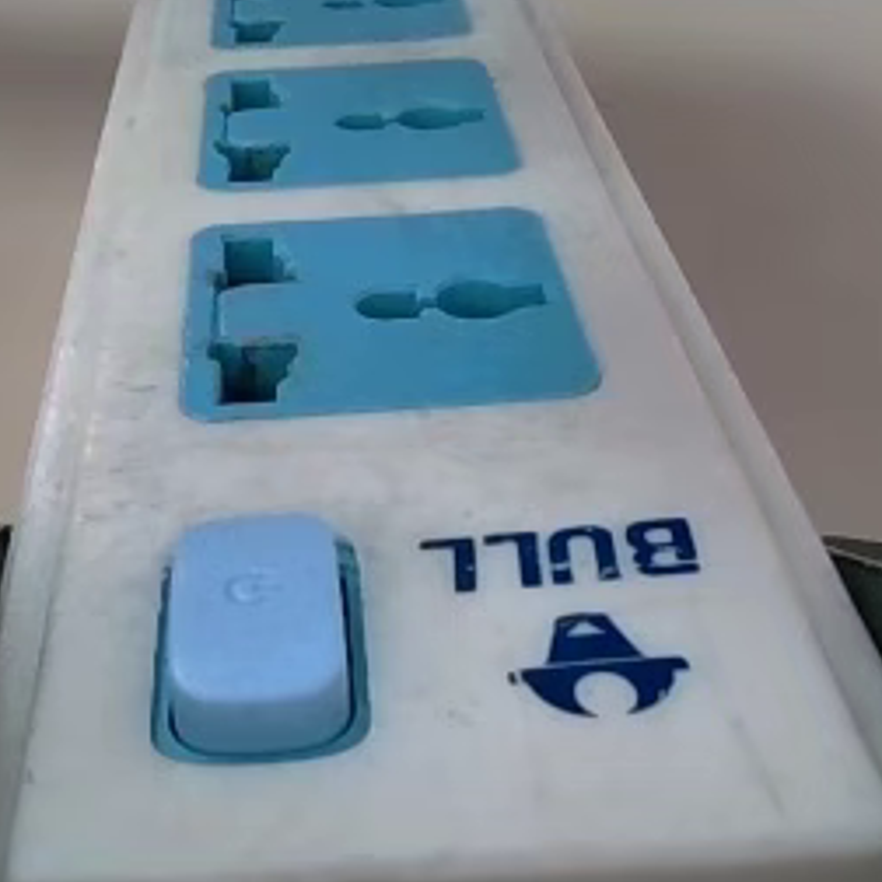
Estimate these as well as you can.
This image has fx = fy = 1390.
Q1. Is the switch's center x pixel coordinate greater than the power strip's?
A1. no

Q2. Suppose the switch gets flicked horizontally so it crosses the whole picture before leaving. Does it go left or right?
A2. right

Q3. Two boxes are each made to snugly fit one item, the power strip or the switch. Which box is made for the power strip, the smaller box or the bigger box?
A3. the bigger box

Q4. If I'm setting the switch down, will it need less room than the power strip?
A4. yes

